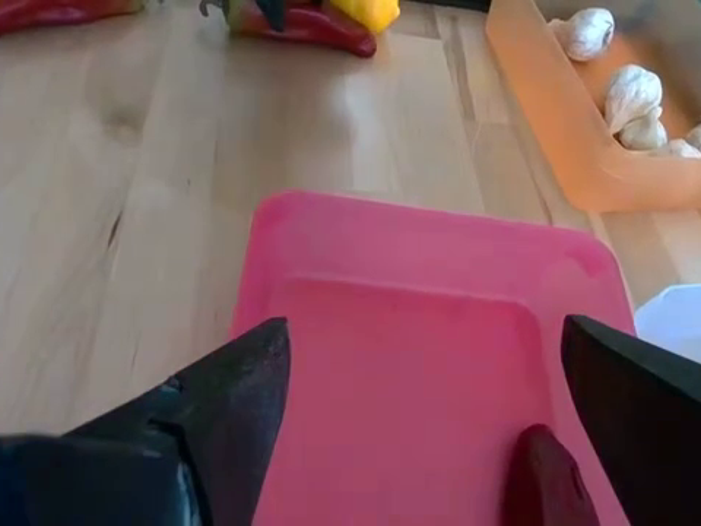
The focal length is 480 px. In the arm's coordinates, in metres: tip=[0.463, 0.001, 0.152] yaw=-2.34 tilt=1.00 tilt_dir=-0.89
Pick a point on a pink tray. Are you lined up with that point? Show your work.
Pink tray: pixel (424, 297)
Spot straight below the gripper: (341, 477)
Gap right in the image ≈ 0.045 m
Gap up in the image ≈ 0.103 m
Image right, in the arm's axes = (cos(yaw), sin(yaw)) = (cos(-2.34), sin(-2.34)) = (-0.696, -0.718)
Image up, in the arm's axes = (-sin(yaw), cos(yaw)) = (0.718, -0.696)
Move = gap right × image right + gap up × image up = 0.045 × (-0.696, -0.718) + 0.103 × (0.718, -0.696) = (0.043, -0.104) m
Target = tip + move = (0.463, 0.001) + (0.043, -0.104) = (0.506, -0.103) m
Length of the move = √(0.043² + (-0.104)²) = 0.113 m
Lined up (within 0.02 m)? 0.113 ≥ 0.02, so no
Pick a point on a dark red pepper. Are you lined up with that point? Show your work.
Dark red pepper: pixel (316, 24)
Spot straight below the gripper: (341, 477)
Gap right in the image ≈ -0.041 m
Gap up in the image ≈ 0.331 m
Image right, in the arm's axes = (cos(yaw), sin(yaw)) = (cos(-2.34), sin(-2.34)) = (-0.696, -0.718)
Image up, in the arm's axes = (-sin(yaw), cos(yaw)) = (0.718, -0.696)
Move = gap right × image right + gap up × image up = -0.041 × (-0.696, -0.718) + 0.331 × (0.718, -0.696) = (0.266, -0.201) m
Target = tip + move = (0.463, 0.001) + (0.266, -0.201) = (0.729, -0.200) m
Length of the move = √(0.266² + (-0.201)²) = 0.333 m
Lined up (within 0.02 m)? 0.333 ≥ 0.02, so no
